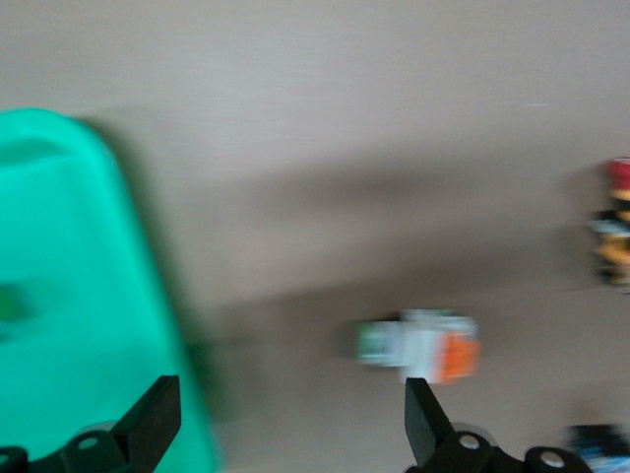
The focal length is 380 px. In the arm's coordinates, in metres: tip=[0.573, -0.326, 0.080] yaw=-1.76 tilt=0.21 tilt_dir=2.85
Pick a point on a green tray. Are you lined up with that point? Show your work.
Green tray: at (91, 335)
Where the gripper would land: (305, 295)
Error right in the image ≈ -0.147 m
Error up in the image ≈ -0.027 m
Image right, in the arm's axes = (cos(yaw), sin(yaw)) = (cos(-1.76), sin(-1.76)) = (-0.188, -0.982)
Image up, in the arm's axes = (-sin(yaw), cos(yaw)) = (0.982, -0.188)
Move = error right × image right + error up × image up = -0.147 × (-0.188, -0.982) + (-0.027) × (0.982, -0.188) = (0.001, 0.149) m
Target = tip + move = (0.573, -0.326) + (0.001, 0.149) = (0.574, -0.177) m
Length of the move = √(0.001² + 0.149²) = 0.149 m
Lined up (within 0.02 m)? 0.149 ≥ 0.02, so no
